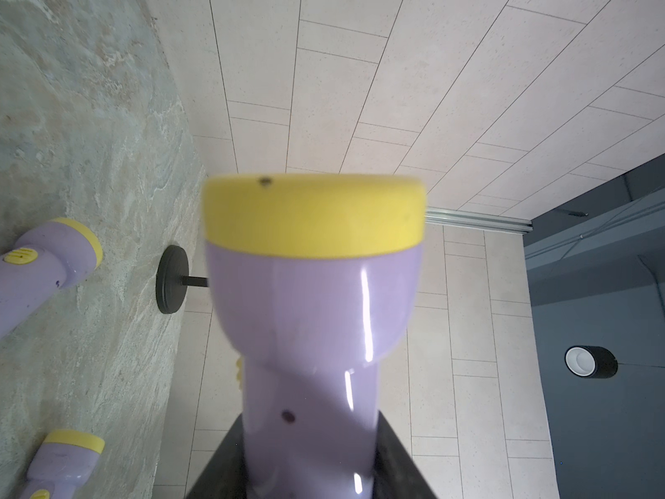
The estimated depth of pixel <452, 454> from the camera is 66.8 cm.
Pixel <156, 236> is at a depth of 40.6 cm.
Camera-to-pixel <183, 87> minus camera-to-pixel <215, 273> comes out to 41.9 cm.
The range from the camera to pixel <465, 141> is 60.3 cm.
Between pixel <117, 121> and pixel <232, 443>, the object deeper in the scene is pixel <117, 121>.
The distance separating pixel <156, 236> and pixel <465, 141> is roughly 60.2 cm.
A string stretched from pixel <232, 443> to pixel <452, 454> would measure 78.3 cm.
